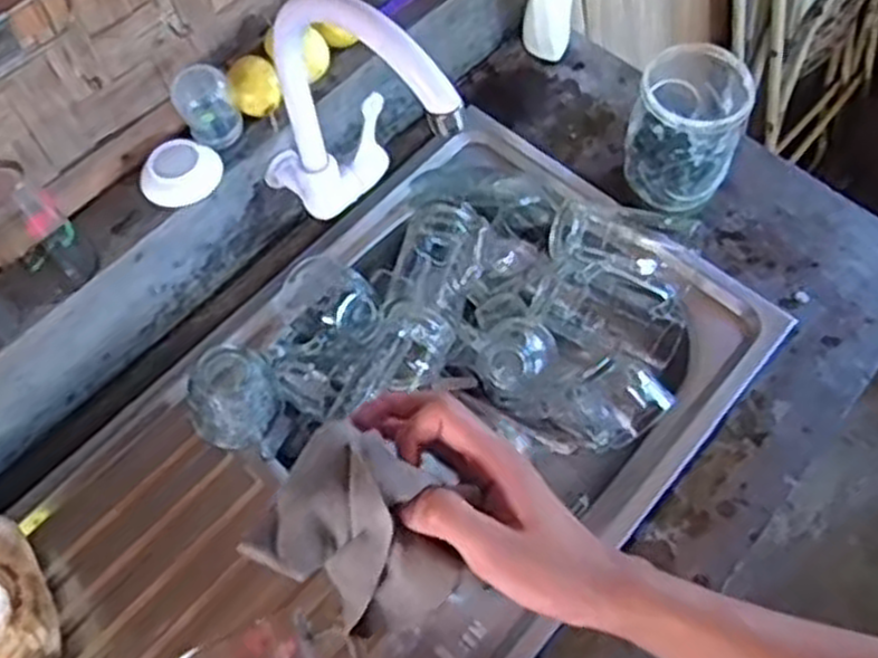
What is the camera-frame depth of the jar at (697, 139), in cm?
82.7
